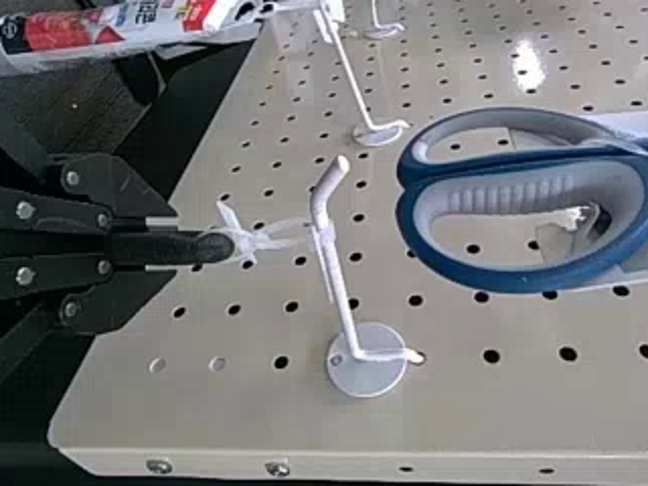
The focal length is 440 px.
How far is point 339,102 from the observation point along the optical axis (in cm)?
33.9

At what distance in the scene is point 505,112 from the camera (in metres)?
0.138

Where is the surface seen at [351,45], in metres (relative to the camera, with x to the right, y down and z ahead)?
(0.026, -0.187, 0.412)

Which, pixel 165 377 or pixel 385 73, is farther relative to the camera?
pixel 385 73

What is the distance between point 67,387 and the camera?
212mm

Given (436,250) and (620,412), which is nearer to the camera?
(436,250)

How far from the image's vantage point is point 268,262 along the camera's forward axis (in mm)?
235

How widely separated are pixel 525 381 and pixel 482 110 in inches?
4.00

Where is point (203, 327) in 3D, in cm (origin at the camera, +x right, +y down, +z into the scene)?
(-5.7, 4.0, 21.4)

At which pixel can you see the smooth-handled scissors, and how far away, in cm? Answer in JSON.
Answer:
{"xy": [513, 278], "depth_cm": 9.3}

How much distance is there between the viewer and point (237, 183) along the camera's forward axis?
0.955 ft

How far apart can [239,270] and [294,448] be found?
99 millimetres

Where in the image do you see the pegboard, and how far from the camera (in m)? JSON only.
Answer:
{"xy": [241, 412], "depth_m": 0.180}

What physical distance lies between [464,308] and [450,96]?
186mm

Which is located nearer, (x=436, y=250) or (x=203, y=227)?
(x=436, y=250)

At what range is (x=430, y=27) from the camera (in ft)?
1.334

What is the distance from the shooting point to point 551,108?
0.279 m

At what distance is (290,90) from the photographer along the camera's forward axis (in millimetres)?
371

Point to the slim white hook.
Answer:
(341, 290)

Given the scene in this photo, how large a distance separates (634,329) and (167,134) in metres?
0.611
